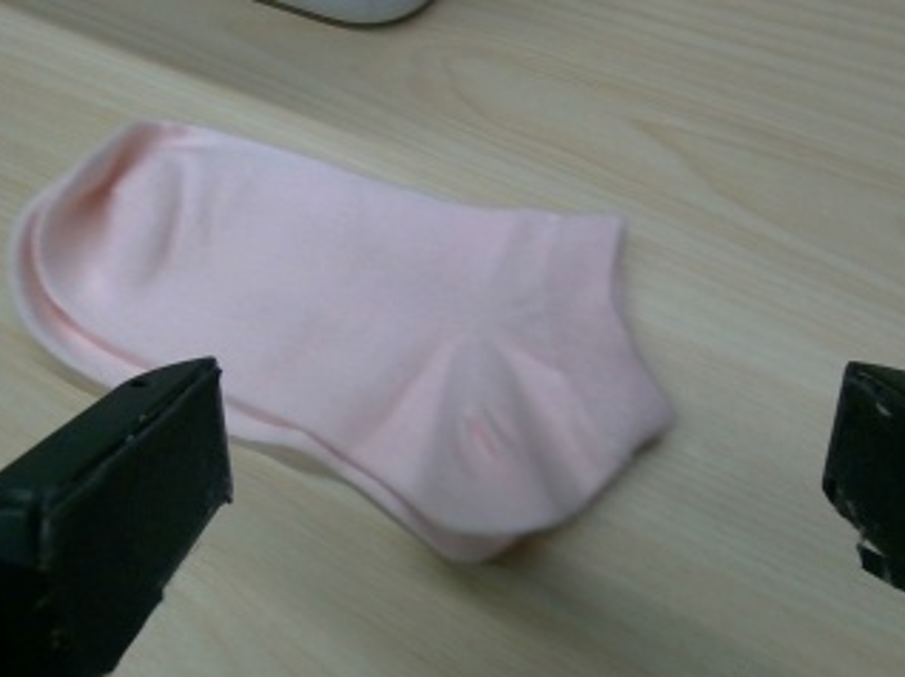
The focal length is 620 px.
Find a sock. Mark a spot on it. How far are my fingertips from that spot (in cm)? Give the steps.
Where the fingertips would meet: pixel (520, 377), depth ≈ 11.2 cm
Sock: pixel (340, 356), depth ≈ 17.6 cm
Ahead = object depth − fingertip depth = 17.6 − 11.2 = 6.4 cm
Right of the fingertips ≈ -4.6 cm
Down from the fingertips ≈ -0.2 cm
Total distance = √(ahead² + right² + down²) = √(6.4² + (-4.6)² + (-0.2)²) = 7.9 cm
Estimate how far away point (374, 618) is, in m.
0.147
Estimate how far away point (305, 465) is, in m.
0.163
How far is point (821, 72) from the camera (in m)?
0.215
